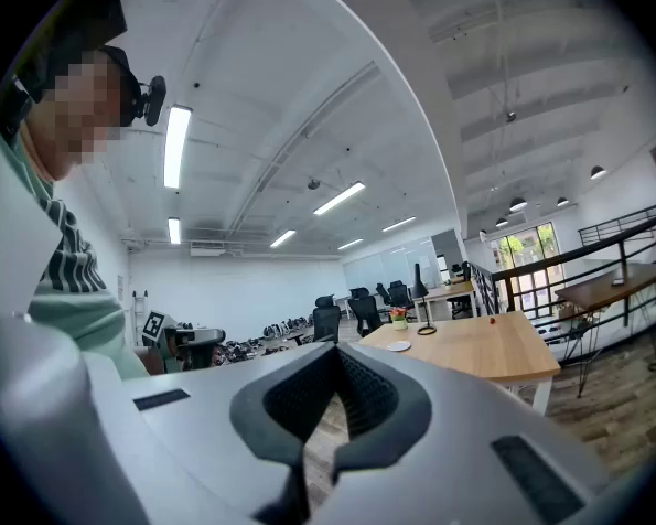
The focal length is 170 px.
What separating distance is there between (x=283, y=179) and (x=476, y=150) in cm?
472.0

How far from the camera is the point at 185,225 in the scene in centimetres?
363.4

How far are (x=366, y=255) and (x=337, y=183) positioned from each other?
11.665ft

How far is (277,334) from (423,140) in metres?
6.611

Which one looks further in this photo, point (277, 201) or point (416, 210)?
point (416, 210)

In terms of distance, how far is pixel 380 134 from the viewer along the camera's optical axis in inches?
98.27

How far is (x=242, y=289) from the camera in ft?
16.878

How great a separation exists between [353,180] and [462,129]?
272.8 cm

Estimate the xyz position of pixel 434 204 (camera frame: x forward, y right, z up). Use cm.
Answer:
(535.0, 396.9, 218.4)

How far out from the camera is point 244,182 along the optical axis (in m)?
2.934

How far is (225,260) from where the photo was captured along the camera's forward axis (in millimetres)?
5039

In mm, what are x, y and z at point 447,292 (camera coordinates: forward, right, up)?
(2277, 1898, -488)

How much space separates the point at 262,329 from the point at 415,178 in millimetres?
6607

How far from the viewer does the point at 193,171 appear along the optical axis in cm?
225.2

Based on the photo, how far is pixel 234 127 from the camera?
5.871ft

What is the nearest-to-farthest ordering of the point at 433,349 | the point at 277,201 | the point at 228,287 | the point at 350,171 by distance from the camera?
1. the point at 433,349
2. the point at 350,171
3. the point at 277,201
4. the point at 228,287

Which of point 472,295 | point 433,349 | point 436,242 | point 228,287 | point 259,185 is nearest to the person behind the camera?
point 433,349

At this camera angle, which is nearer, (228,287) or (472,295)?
(472,295)

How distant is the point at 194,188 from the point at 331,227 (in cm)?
491.4

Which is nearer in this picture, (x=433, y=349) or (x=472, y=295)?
(x=433, y=349)

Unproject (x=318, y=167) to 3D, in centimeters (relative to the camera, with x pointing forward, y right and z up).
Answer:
(320.9, -22.4, 198.9)

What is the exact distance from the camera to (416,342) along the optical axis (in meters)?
0.958

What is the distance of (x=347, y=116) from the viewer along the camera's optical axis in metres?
2.084
